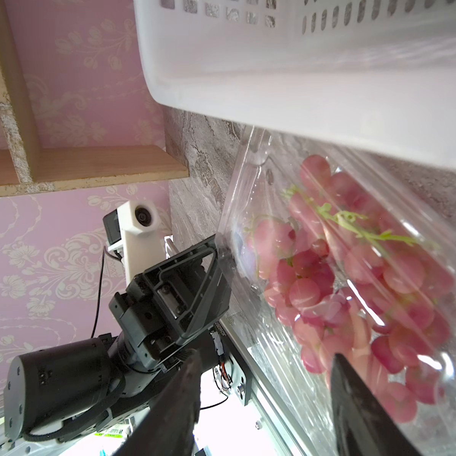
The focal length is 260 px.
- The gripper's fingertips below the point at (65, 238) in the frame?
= yes
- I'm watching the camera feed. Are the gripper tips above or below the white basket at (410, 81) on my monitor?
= below
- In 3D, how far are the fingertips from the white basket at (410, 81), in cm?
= 9.3
